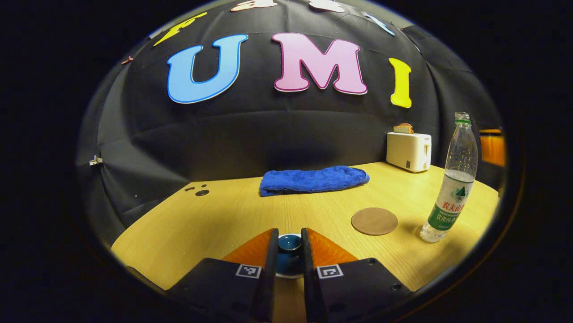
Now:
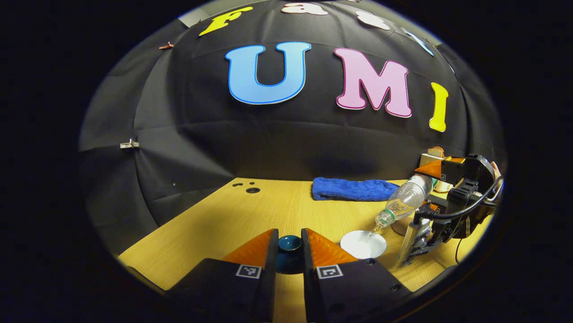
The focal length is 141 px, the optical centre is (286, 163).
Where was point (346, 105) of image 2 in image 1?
[286, 87]
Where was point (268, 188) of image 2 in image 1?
[218, 188]
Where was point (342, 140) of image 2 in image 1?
[286, 127]
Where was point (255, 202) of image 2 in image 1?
[200, 205]
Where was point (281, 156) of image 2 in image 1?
[225, 153]
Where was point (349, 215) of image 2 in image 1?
[298, 210]
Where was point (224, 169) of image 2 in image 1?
[177, 175]
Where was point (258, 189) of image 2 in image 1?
[208, 191]
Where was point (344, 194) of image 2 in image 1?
[293, 186]
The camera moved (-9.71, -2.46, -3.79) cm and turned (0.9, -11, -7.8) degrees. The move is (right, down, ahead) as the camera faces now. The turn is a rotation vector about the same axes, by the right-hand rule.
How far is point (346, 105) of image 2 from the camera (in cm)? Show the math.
Match in image 1: (286, 87)
Lens distortion: too large to triangulate
Estimated depth ~ 41.2 cm
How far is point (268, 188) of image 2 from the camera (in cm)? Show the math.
Match in image 1: (218, 188)
Lens distortion: too large to triangulate
Estimated depth ~ 53.2 cm
